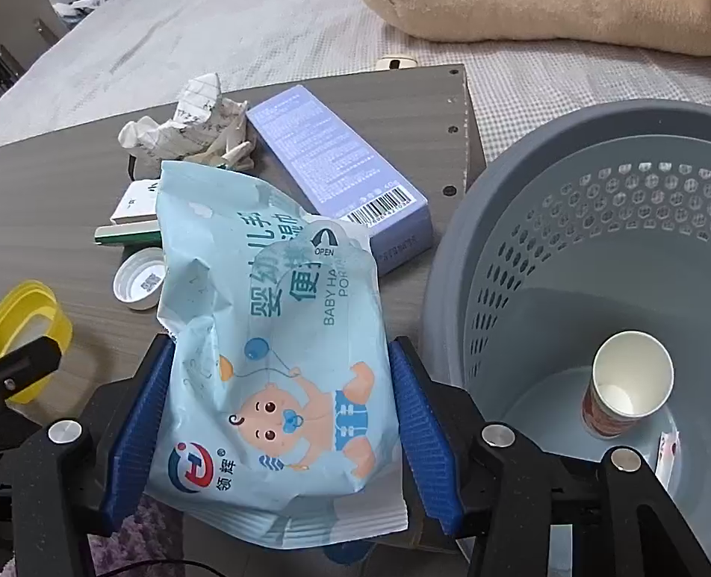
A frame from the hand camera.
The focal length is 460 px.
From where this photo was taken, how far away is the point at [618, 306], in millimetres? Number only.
309

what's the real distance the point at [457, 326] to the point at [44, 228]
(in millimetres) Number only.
350

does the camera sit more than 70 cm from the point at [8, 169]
No.

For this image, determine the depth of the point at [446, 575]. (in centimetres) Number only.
62.2

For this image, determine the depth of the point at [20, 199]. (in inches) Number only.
14.7

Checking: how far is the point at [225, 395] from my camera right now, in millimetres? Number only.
98

